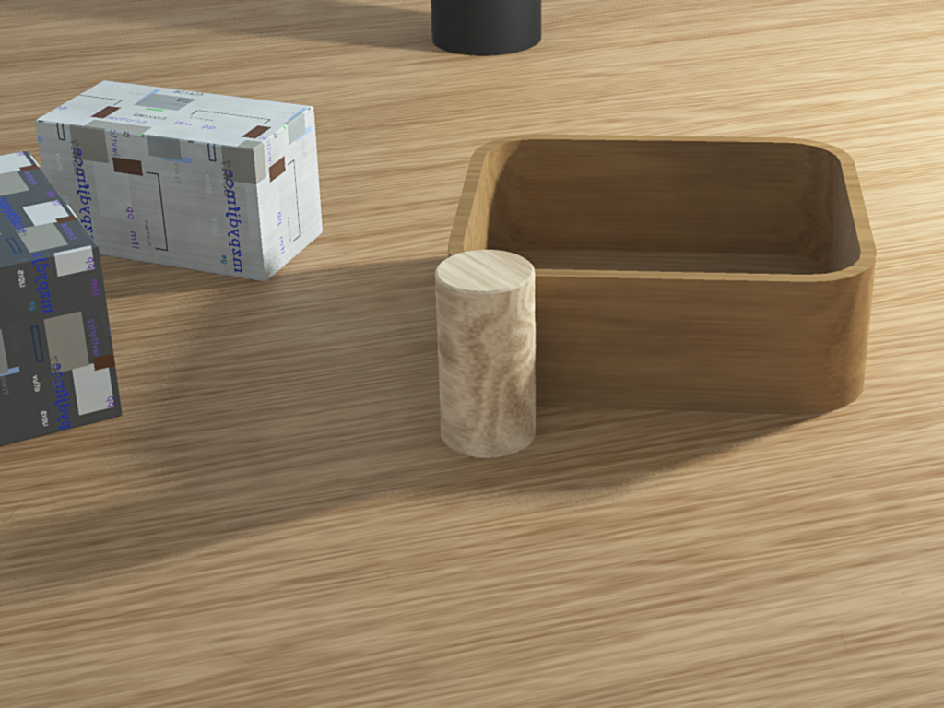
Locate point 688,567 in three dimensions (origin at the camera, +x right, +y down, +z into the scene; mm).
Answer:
(80, 79, 638)

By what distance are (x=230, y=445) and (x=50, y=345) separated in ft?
0.281

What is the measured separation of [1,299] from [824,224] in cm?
39.4

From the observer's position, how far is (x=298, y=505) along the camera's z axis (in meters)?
0.681

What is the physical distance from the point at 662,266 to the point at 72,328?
0.978 feet

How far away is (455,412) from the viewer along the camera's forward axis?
703 millimetres

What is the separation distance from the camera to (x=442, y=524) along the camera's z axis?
66.7cm

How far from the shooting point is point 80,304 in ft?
2.346

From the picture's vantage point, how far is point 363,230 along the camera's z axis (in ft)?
2.997

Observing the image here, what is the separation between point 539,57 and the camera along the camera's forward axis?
1.154 m

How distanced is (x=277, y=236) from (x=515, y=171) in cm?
12.3

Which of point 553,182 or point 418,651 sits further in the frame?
point 553,182

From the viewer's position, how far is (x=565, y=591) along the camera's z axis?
2.057 ft

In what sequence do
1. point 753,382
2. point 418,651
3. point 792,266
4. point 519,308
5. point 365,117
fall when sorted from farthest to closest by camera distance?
point 365,117, point 792,266, point 753,382, point 519,308, point 418,651

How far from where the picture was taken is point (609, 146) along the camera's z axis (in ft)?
2.787

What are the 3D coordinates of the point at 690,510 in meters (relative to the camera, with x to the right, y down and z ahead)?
(0.085, 0.061, 0.672)

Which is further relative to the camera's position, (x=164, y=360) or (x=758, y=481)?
(x=164, y=360)
